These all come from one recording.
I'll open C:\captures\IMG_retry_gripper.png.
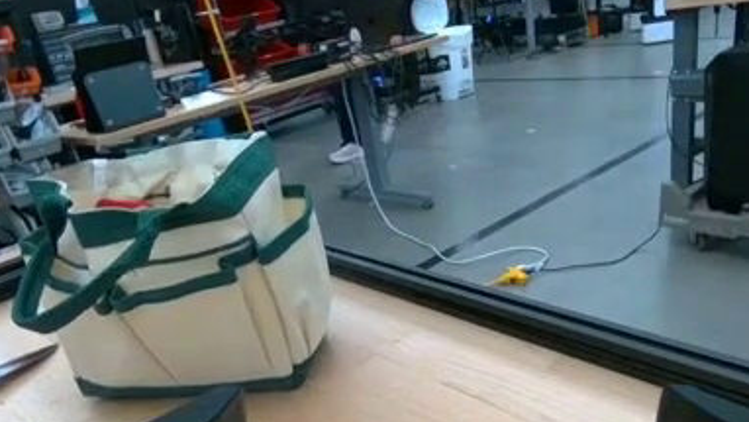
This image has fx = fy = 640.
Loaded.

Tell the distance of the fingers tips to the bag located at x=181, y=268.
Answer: Roughly 27.3 cm.
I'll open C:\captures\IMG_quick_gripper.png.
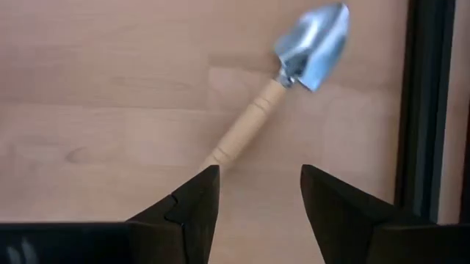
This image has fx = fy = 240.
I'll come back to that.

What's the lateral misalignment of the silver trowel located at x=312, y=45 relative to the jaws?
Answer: Right: 4.9 cm.
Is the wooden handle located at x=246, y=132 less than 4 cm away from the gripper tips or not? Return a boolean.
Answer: False
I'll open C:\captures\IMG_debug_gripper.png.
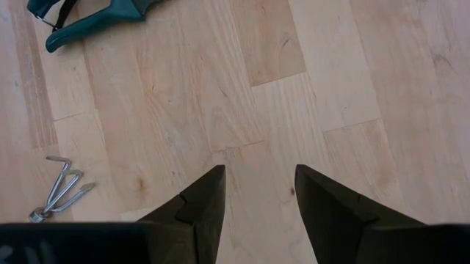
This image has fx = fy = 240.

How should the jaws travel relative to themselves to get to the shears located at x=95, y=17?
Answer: Left: 13.7 cm, up: 7.9 cm, forward: 13.8 cm.
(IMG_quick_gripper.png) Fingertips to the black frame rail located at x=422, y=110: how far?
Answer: Roughly 15.5 cm.
